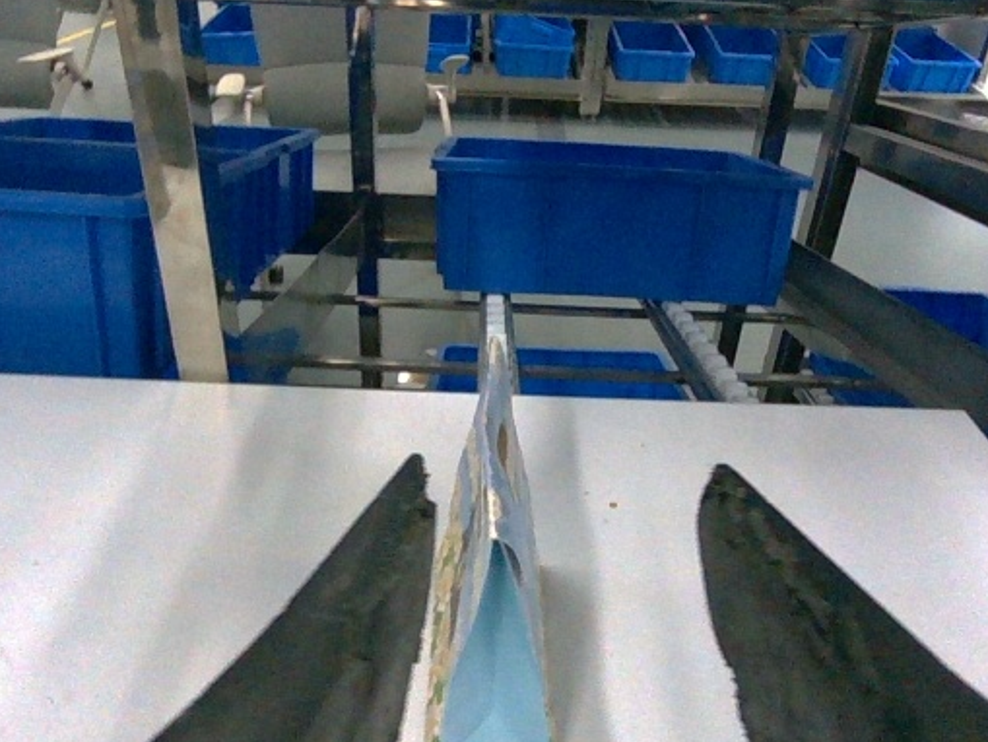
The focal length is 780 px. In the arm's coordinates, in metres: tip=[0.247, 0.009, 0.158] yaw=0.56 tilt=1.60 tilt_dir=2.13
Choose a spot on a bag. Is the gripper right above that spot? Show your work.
Bag: at (494, 597)
Going straight down, the gripper lands: below the image
Offset right in the image ≈ -0.009 m
Offset up in the image ≈ 0.112 m
Image right, in the arm's axes = (cos(yaw), sin(yaw)) = (cos(0.56), sin(0.56)) = (0.847, 0.531)
Image up, in the arm's axes = (-sin(yaw), cos(yaw)) = (-0.531, 0.847)
Move = offset right × image right + offset up × image up = -0.009 × (0.847, 0.531) + 0.112 × (-0.531, 0.847) = (-0.067, 0.090) m
Target = tip + move = (0.247, 0.009) + (-0.067, 0.090) = (0.180, 0.099) m
Length of the move = √((-0.067)² + 0.090²) = 0.112 m
Lined up (within 0.02 m)? 0.112 ≥ 0.02, so no
